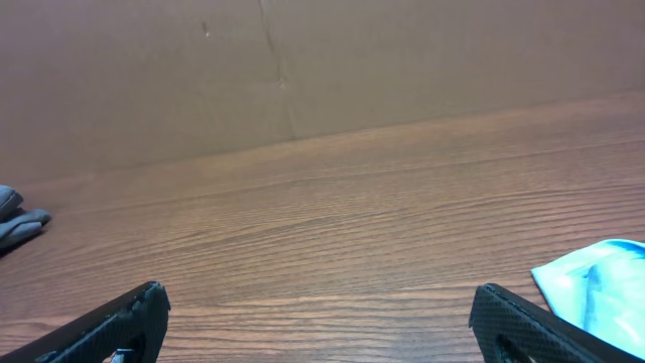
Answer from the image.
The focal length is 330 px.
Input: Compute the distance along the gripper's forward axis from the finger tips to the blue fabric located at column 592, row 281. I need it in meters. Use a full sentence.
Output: The remaining forward travel before the fingers are even with the blue fabric located at column 592, row 281 is 0.127 meters.
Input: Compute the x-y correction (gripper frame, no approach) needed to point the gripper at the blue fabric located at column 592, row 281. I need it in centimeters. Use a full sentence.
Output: To line the gripper up with the blue fabric located at column 592, row 281 in its own frame, it should move 21.3 centimeters right and 10.6 centimeters down.
